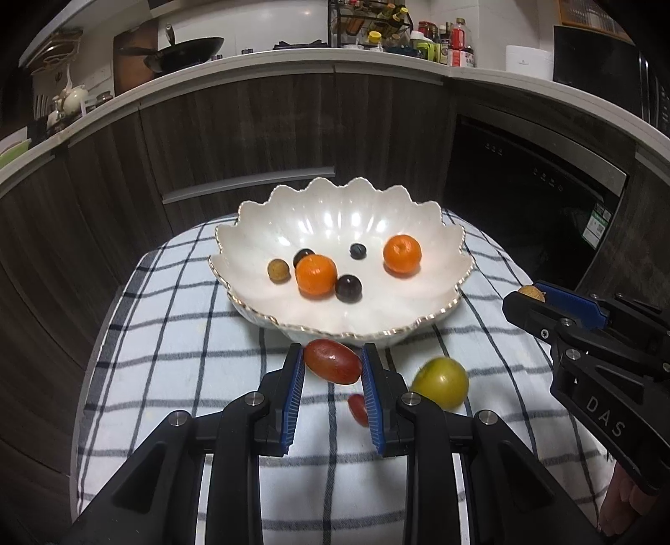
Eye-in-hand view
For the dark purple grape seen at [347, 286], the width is 27 mm.
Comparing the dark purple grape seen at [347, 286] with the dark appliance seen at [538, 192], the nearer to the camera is the dark purple grape.
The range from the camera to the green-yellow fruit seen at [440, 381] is 167 mm.
